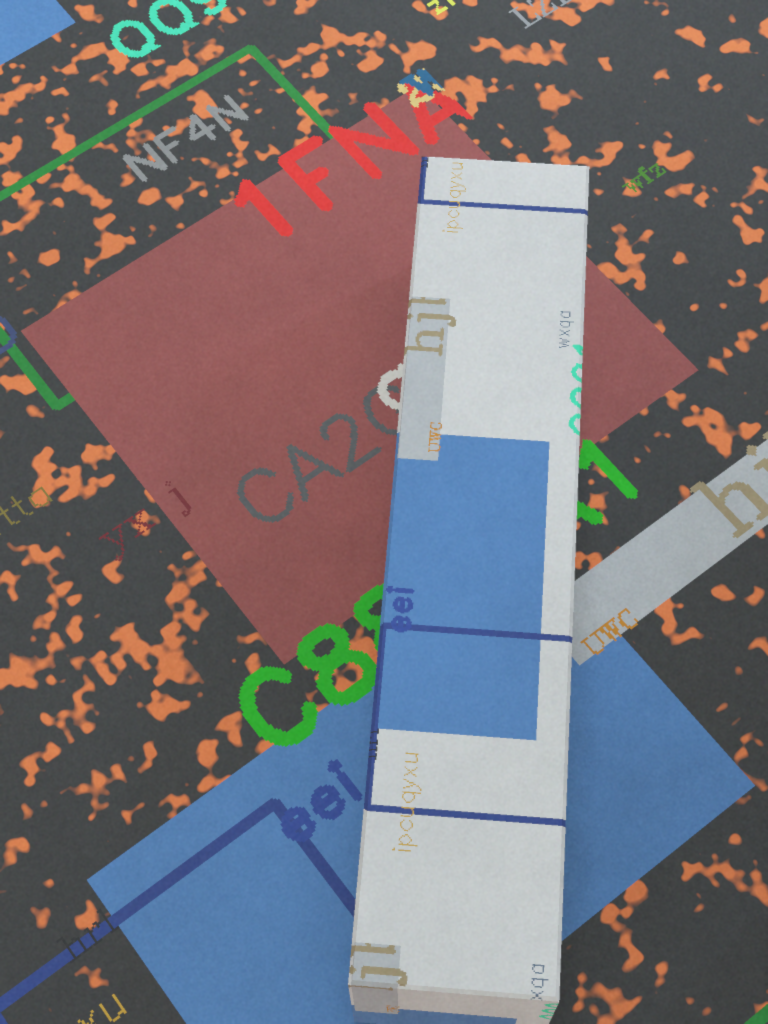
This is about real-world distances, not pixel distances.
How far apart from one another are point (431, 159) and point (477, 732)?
149 mm

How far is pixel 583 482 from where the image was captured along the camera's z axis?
1.423 feet

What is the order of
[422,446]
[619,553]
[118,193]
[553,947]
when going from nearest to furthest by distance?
[553,947]
[422,446]
[619,553]
[118,193]

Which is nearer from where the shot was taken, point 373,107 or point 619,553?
point 619,553

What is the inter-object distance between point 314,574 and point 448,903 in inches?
4.27

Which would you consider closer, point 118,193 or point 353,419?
point 353,419

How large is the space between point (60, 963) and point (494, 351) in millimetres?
171

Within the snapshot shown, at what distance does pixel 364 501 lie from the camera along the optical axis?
432mm

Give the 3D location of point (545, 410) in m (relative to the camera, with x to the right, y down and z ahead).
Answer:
(0.037, -0.023, 0.389)

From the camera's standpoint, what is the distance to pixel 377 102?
19.19 inches

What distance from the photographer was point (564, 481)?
0.381 meters

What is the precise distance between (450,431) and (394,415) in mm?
57

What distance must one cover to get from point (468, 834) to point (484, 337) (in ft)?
0.390

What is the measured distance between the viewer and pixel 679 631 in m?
0.416

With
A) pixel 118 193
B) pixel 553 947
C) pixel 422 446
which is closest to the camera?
pixel 553 947

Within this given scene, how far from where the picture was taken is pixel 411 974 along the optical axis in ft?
1.098

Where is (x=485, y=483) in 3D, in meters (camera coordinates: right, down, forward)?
(0.023, -0.006, 0.381)

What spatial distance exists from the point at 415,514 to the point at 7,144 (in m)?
0.187

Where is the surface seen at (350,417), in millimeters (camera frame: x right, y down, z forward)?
(-9, -25, 443)

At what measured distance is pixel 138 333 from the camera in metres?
0.455

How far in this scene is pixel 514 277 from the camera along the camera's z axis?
1.329 ft

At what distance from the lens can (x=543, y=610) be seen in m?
0.368

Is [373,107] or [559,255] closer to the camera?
[559,255]
